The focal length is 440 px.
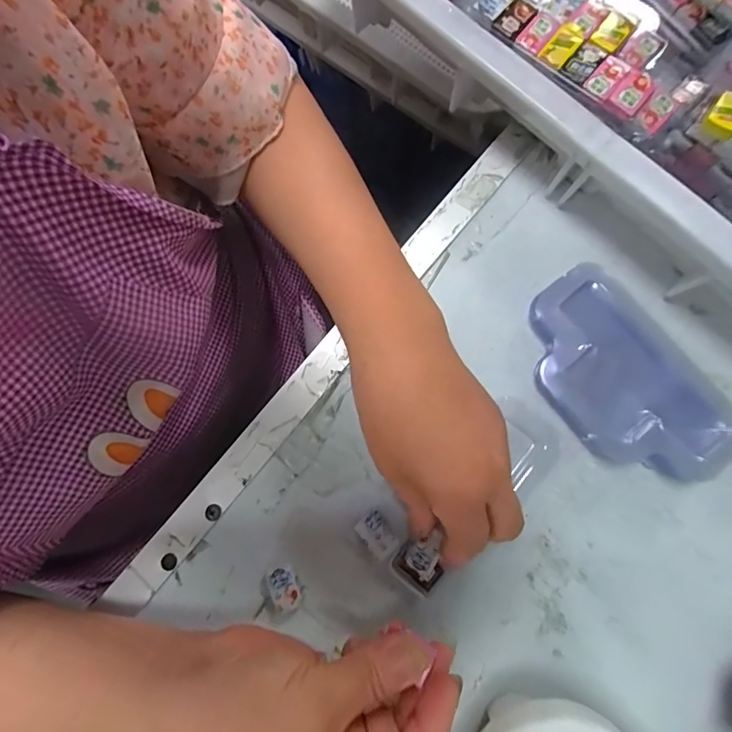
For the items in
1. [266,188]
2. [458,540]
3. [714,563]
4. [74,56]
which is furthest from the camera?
[714,563]

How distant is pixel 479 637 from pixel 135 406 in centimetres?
24.1

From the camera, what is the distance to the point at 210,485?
0.288 m

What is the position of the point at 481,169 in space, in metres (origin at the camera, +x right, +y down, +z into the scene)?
(0.084, -0.144, 0.312)

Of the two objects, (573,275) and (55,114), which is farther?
(573,275)

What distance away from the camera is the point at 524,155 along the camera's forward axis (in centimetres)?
31.2

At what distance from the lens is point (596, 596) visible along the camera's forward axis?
280 millimetres

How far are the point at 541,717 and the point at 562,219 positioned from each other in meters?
0.289

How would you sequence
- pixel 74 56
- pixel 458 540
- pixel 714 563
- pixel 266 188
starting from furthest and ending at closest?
pixel 714 563
pixel 266 188
pixel 458 540
pixel 74 56

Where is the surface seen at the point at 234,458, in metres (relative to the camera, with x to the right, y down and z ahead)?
(-0.086, 0.059, 0.290)

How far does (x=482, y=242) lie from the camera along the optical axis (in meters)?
0.308

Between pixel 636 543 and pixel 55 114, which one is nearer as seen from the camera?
pixel 55 114

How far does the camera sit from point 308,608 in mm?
280

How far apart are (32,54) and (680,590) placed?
0.413 meters

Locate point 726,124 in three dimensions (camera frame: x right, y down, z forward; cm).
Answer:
(19.9, -13.5, 23.8)

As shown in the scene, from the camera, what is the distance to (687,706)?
0.274 m

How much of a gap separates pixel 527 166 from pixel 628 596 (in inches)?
11.41

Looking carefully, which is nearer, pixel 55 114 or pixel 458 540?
pixel 55 114

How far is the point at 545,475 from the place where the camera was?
0.950 feet

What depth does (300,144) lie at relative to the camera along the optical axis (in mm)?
252

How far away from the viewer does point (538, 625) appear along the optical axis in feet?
0.918

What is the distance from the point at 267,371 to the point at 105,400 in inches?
6.23

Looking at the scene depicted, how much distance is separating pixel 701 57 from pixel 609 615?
352 millimetres
